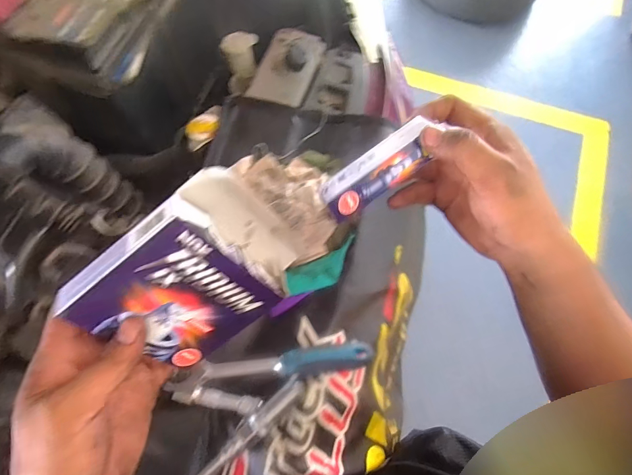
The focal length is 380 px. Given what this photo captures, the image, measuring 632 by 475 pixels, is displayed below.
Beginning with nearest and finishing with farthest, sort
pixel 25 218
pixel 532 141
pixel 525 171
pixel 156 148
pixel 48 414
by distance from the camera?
pixel 48 414, pixel 525 171, pixel 25 218, pixel 156 148, pixel 532 141

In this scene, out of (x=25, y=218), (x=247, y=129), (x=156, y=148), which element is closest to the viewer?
(x=25, y=218)

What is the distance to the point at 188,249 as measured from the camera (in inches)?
8.83

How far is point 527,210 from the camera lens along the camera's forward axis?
0.27 meters

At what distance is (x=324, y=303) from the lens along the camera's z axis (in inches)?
15.27

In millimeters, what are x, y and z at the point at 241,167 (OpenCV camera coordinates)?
(-85, -80, 439)

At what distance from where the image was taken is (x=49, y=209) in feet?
1.07

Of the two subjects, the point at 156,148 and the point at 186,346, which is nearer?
the point at 186,346

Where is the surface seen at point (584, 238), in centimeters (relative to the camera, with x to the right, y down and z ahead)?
(117.6, 0.4, 161.7)

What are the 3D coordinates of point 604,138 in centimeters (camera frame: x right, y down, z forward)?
(118.4, -40.8, 153.2)

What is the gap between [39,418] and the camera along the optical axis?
0.664 ft

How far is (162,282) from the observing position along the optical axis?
233mm

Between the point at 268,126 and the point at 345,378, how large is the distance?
31.0cm

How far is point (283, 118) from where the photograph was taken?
1.554ft

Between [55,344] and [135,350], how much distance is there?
49 millimetres

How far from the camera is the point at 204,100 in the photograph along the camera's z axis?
605 mm

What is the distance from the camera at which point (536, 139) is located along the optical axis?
1.62m

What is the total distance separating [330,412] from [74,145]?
41.0cm

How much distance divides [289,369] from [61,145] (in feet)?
1.17

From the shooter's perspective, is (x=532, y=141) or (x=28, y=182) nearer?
(x=28, y=182)

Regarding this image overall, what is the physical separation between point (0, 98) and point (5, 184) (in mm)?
275

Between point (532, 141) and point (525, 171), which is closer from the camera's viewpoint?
point (525, 171)

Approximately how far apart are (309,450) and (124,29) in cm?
51.4
